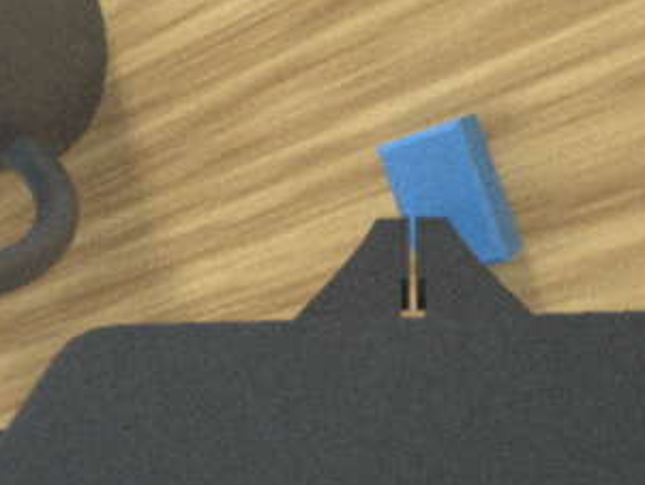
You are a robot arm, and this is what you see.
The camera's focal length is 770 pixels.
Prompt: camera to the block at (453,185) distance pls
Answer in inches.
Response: About 6.4 in.

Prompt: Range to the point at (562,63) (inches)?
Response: 6.2 in.

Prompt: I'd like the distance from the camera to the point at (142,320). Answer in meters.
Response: Roughly 0.237 m.

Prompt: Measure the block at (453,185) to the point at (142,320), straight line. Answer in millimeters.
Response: 112 mm

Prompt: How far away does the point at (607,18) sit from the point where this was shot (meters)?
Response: Roughly 0.150 m from the viewpoint.

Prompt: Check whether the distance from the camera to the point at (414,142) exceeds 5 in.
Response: yep

